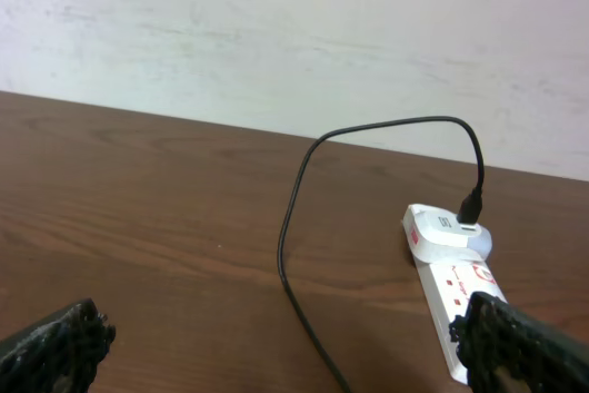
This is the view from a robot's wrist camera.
Question: Figure out the distance from the fingertips to the white adaptor near x=449, y=244.
Answer: 29.1 centimetres.

